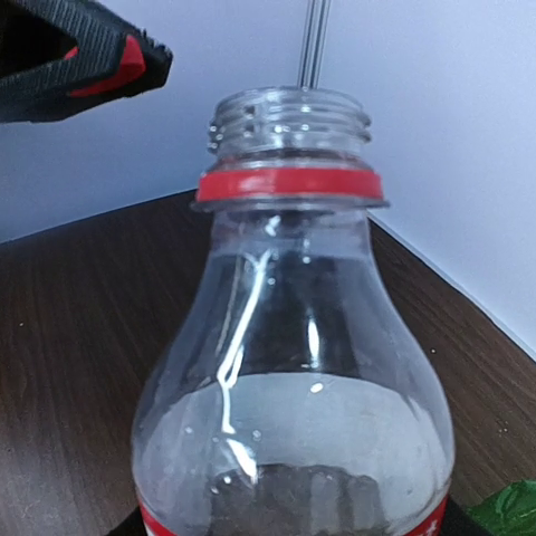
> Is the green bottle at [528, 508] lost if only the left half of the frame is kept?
Yes.
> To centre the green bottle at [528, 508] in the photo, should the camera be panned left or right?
Right.
